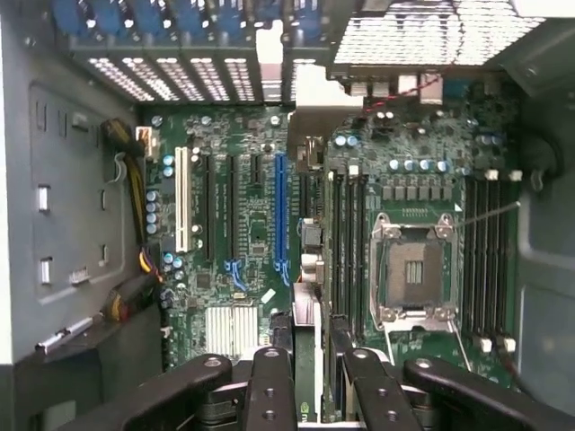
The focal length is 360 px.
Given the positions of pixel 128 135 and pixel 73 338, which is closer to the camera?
pixel 73 338

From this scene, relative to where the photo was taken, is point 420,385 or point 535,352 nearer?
point 420,385

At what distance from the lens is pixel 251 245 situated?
303 mm

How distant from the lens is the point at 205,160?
0.292 meters

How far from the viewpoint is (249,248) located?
0.994 ft

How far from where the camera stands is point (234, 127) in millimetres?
300

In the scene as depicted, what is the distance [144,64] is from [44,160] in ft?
0.262

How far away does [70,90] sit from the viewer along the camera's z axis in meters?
0.206

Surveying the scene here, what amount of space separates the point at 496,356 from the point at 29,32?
1.301ft

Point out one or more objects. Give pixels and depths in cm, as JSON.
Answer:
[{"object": "empty processor socket", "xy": [413, 270], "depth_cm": 30.5}, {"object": "gpu", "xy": [305, 314], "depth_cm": 14.1}]

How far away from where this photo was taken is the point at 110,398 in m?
0.206

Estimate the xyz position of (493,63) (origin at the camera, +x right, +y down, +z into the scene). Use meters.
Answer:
(0.153, -0.116, 0.259)

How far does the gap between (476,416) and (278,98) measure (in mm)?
250

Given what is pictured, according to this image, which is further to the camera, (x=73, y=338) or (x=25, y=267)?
(x=73, y=338)

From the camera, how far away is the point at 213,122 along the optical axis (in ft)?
0.983

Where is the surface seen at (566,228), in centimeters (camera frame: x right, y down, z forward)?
(20.7, 0.6, 25.8)

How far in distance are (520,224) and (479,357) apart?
0.123 metres

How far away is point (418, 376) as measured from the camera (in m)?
0.095
